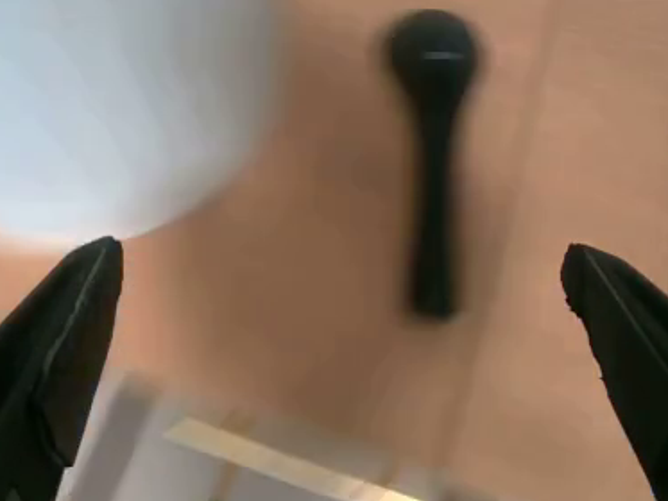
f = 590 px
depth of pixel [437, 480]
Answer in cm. 19.9 cm
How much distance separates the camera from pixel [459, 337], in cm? 21.6 cm
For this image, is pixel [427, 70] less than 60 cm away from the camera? yes
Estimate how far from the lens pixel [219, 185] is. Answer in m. 0.231 m
